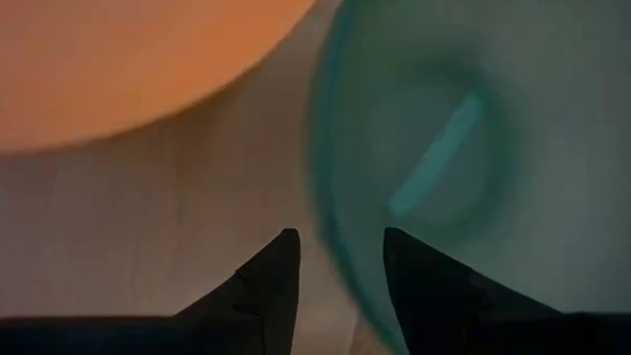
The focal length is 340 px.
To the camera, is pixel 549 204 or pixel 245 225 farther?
pixel 549 204

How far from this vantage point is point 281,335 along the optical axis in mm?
77

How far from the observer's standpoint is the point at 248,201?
0.490ft

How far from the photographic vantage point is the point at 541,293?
20.1 centimetres

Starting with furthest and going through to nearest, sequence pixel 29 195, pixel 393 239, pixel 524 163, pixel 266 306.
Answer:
pixel 524 163 → pixel 29 195 → pixel 393 239 → pixel 266 306

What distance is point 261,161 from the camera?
0.494ft

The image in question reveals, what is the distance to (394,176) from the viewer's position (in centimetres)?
17.3

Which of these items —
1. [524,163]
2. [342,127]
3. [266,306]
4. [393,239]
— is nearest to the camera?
[266,306]

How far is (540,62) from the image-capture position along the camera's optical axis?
0.204 meters

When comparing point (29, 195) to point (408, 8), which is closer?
point (29, 195)

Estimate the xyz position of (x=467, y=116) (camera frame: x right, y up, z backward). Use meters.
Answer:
(0.083, 0.033, -0.187)

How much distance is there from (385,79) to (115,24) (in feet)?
0.384

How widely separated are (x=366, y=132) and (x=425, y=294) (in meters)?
0.103

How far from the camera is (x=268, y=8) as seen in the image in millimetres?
148

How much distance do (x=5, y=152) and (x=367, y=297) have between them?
15.9 centimetres

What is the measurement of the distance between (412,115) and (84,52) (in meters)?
0.144

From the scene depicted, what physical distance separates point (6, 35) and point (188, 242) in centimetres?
9.8

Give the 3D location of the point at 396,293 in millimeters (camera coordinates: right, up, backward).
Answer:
(22, -31, -92)

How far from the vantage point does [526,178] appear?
20.2 centimetres

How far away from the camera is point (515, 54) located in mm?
197

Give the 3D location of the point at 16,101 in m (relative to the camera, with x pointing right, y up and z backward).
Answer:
(-0.104, 0.026, -0.118)

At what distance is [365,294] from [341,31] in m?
0.127

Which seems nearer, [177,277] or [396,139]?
[177,277]
